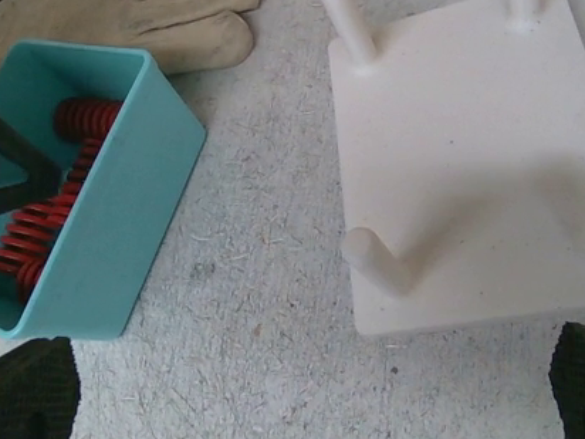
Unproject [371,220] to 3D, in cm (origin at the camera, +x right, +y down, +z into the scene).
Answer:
(3.6, 0.0, 25.4)

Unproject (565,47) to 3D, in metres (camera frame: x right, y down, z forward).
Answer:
(0.127, -0.080, 0.247)

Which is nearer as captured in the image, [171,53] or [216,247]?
[216,247]

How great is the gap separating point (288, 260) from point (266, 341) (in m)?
0.040

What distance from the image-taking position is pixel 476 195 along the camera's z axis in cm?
24.0

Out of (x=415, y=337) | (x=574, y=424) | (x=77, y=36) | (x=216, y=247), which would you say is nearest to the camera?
(x=574, y=424)

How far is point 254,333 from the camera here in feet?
0.894

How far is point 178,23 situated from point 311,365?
22.3cm

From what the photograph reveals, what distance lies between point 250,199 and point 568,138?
0.158 meters

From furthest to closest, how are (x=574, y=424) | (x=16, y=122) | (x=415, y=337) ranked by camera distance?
(x=16, y=122) > (x=415, y=337) > (x=574, y=424)

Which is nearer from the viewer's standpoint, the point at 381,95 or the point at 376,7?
the point at 381,95

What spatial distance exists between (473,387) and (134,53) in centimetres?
21.6

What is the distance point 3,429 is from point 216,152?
0.818 ft

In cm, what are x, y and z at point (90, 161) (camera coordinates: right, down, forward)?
(-11.7, -3.4, 31.8)

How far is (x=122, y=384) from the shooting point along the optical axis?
0.290m

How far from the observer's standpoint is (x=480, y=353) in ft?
0.759

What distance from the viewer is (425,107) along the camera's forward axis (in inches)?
10.36

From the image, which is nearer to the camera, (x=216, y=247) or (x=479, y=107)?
(x=479, y=107)

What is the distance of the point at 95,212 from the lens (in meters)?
0.256

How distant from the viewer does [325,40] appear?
1.036 ft

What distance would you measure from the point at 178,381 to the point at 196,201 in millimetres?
96

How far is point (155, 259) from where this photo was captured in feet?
1.014

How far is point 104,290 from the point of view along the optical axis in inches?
10.85
